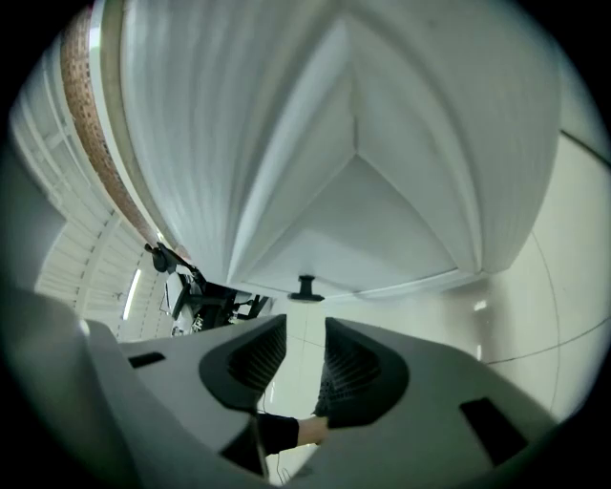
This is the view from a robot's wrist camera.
Which object lies further away from the lens, the spot at pixel x=305, y=341 or the spot at pixel x=221, y=300?
spot at pixel x=221, y=300
Which is farther out, the spot at pixel x=235, y=299 or the spot at pixel x=336, y=371?
spot at pixel x=235, y=299
i need the depth for the spot at pixel x=360, y=341
Use m. Leave out the unit.
0.068
how far apart the spot at pixel x=221, y=300 and the spot at pixel x=360, y=341
Use m. Leave out the unit.
0.969
Let me check the distance from the spot at pixel x=336, y=371 to the spot at pixel x=346, y=326. Use m. Leave out the unit.
0.034
distance camera the spot at pixel x=346, y=326
Use m. Leave out the unit.
0.088
For this image, determine the depth of the spot at pixel x=183, y=293. Use m. Leave out the unit.
0.673
Estimate the true distance between the spot at pixel x=235, y=299 and the spot at pixel x=305, y=341. Use m. Leave out the unit.
0.689
